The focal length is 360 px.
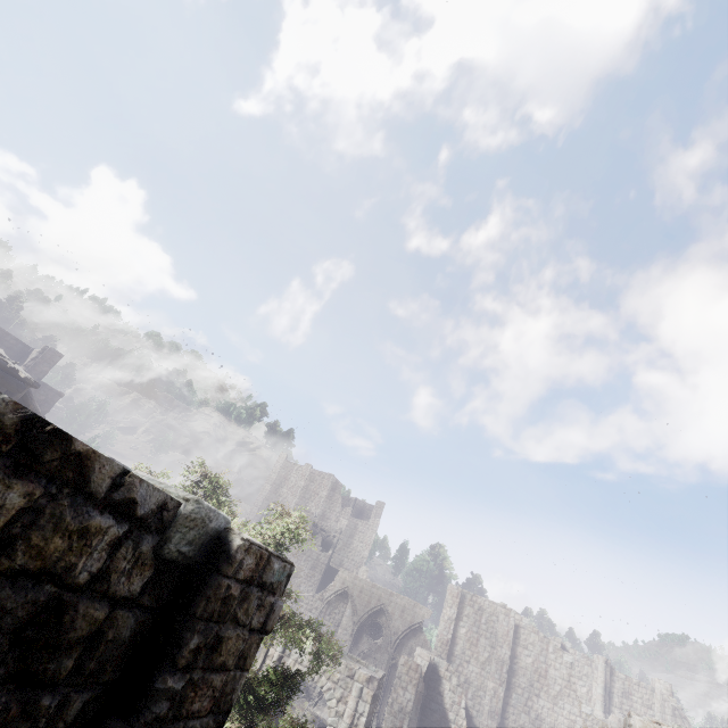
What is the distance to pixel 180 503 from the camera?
117 inches

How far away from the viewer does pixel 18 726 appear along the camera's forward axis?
212 cm

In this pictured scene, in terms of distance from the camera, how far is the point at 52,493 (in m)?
2.11

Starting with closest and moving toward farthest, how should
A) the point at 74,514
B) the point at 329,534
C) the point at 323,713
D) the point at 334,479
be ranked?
the point at 74,514 → the point at 323,713 → the point at 329,534 → the point at 334,479

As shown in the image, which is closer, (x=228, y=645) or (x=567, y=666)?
(x=228, y=645)

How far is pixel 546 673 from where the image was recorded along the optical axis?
31000 mm

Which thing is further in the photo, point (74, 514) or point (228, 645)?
point (228, 645)

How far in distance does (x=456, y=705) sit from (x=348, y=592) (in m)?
15.7

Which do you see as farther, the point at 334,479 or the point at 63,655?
the point at 334,479

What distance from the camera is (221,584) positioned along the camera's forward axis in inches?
122

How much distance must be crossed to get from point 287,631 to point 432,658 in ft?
76.4

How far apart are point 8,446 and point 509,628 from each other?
4200 cm

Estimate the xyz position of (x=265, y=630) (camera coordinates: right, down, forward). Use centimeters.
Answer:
(-102, 276, 377)

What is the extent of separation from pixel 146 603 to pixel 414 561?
259 ft

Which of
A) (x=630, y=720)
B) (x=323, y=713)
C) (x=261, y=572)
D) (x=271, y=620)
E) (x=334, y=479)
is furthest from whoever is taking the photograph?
(x=334, y=479)

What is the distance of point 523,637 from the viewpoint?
32812 millimetres

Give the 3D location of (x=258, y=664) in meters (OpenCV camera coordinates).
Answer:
(-5.08, 14.53, 17.58)

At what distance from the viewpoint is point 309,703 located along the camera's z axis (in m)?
25.0

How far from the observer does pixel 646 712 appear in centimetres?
3431

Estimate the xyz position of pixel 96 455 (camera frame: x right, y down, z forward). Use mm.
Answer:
(-1692, 578, 2299)

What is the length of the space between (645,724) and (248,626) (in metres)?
11.7

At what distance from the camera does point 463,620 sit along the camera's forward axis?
114 ft

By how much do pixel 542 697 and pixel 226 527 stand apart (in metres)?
40.7
